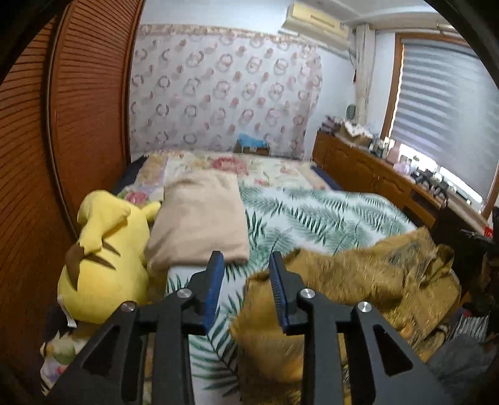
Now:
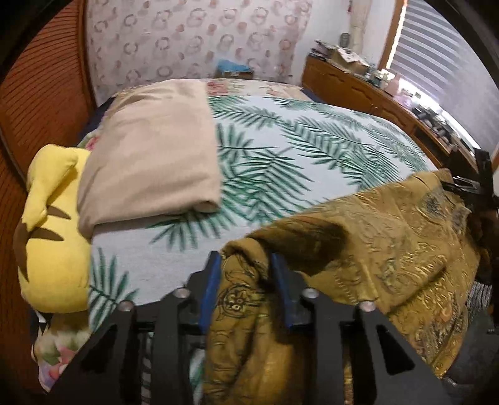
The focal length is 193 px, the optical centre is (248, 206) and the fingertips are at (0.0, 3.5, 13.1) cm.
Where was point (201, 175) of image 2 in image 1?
[239, 243]
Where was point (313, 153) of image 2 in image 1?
[306, 231]
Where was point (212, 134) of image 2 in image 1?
[243, 218]
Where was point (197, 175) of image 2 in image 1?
[237, 243]
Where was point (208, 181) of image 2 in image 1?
[243, 247]
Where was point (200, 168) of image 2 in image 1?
[238, 239]
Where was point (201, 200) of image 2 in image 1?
[238, 257]
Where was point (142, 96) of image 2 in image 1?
[192, 180]
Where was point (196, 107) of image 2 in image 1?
[232, 197]
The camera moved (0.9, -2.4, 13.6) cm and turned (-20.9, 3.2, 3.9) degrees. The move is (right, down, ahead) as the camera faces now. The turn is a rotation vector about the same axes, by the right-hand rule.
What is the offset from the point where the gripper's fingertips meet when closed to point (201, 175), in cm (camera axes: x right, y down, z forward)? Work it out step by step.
In image 1: (239, 243)
Lens distortion: too large to triangulate
Depth ≈ 15.2 cm
Right of the camera ≈ -3.8 cm
Down from the camera ≈ -2.6 cm
Offset = (right, down, depth) - fingertips = (-3.8, -2.6, 15.2) - (0.0, 3.5, 13.1) = (-3.8, -6.1, 2.1) cm
Between the fingers? no
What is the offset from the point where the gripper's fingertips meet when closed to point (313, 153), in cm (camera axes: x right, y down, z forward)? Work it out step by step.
In image 1: (306, 231)
Lens distortion: too large to triangulate
Depth ≈ 22.7 cm
Right of the camera ≈ 8.3 cm
Down from the camera ≈ -6.8 cm
Offset = (right, down, depth) - fingertips = (8.3, -6.8, 22.7) - (0.0, 3.5, 13.1) = (8.3, -10.3, 9.6) cm
Between the fingers? no
